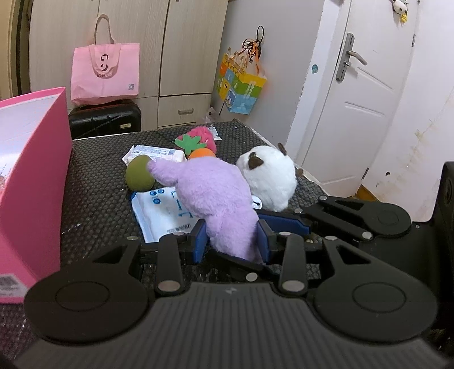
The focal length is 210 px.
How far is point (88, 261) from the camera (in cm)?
6.4
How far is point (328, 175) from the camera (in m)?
1.112
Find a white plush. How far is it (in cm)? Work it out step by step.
Pixel: (271, 181)
Opposite edges: (256, 146), (287, 206)
Size in pixels = √((287 - 256)² + (206 - 146)²) = 68 px
True size ≈ 8.3 cm
Distance from the camera = focal length × true size / size in pixels = 210 × 8.3 / 68 = 25.6 cm
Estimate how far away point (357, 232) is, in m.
0.124
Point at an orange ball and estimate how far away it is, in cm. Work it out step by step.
Pixel: (202, 150)
Opposite edges: (190, 153), (212, 152)
Size in pixels = √((212 - 190)² + (153 - 152)²) = 22 px
True size ≈ 3.0 cm
Distance from the camera = focal length × true size / size in pixels = 210 × 3.0 / 22 = 28.6 cm
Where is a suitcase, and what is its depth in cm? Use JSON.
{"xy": [117, 117], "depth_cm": 76.0}
